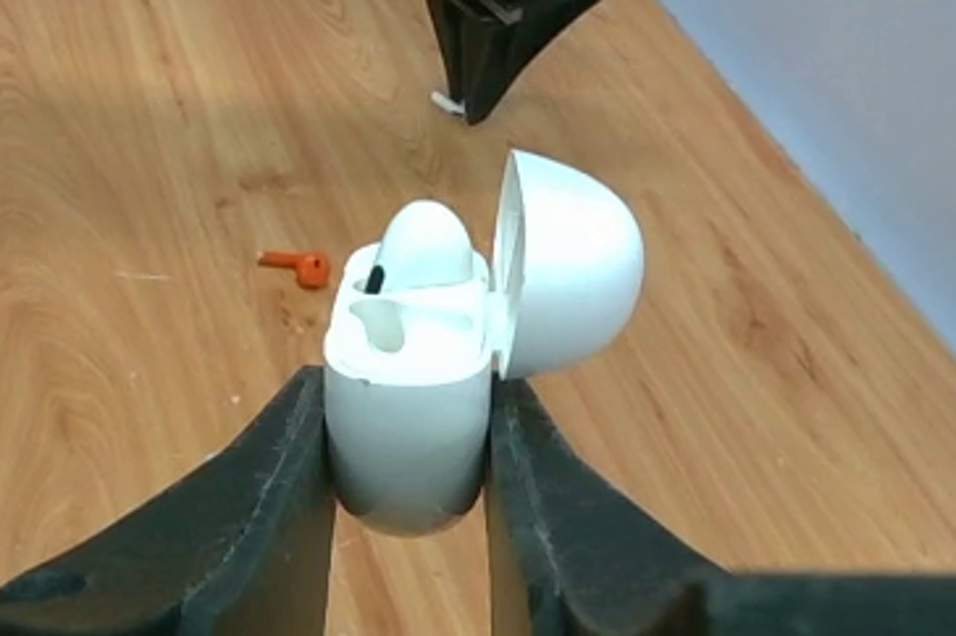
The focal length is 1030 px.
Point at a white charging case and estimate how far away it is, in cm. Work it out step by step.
Pixel: (416, 348)
Endpoints: (334, 470), (585, 176)
Size in pixels = √((585 - 334)² + (470 - 176)²) = 387 px
True size ≈ 4.8 cm
Distance = focal length × true size / size in pixels = 1030 × 4.8 / 387 = 12.8 cm
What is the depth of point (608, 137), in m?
0.675
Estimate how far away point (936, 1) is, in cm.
69.3
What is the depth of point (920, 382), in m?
0.605
